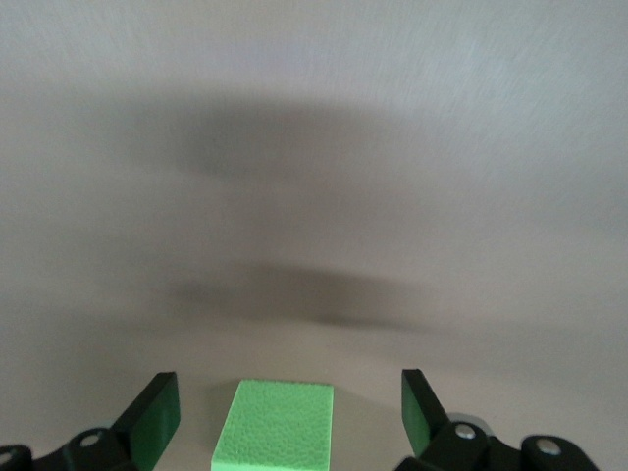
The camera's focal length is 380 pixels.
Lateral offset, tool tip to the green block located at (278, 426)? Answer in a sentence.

Lining my fingers up with the green block located at (278, 426) takes a sideways move of 9 millimeters left.

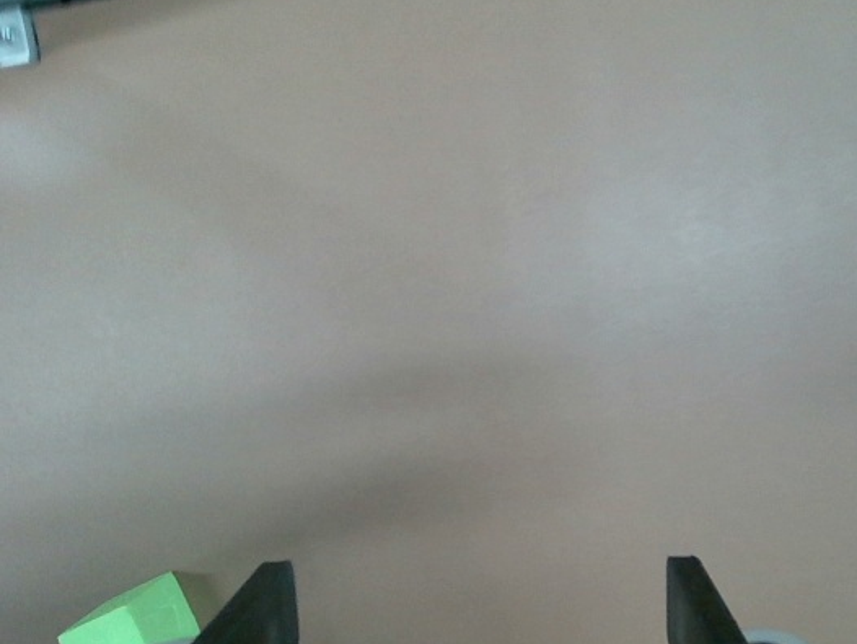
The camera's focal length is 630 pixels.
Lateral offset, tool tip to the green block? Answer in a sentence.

Lining my fingers up with the green block takes a sideways move of 269 millimeters left.

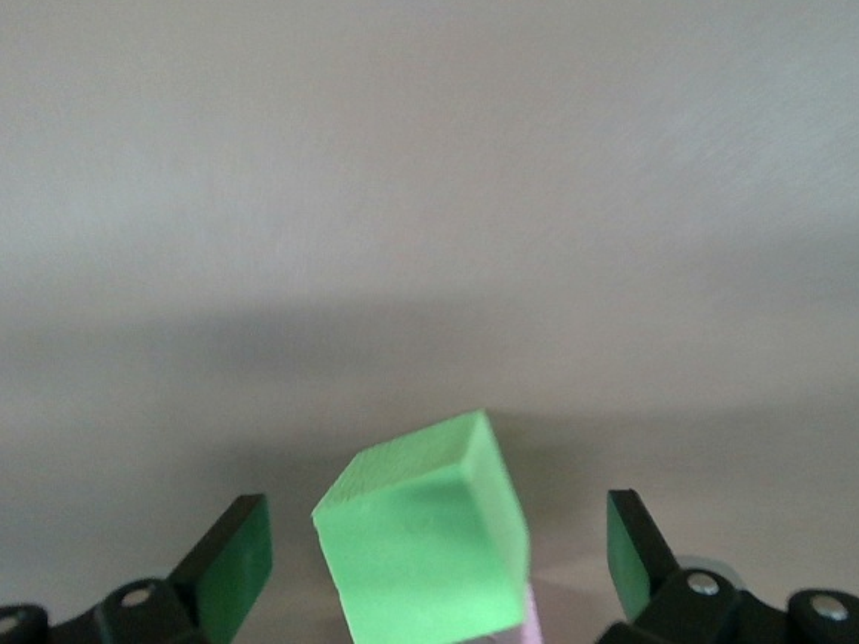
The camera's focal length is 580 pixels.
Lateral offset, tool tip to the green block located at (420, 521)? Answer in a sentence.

Lining my fingers up with the green block located at (420, 521) takes a sideways move of 7 millimeters left.

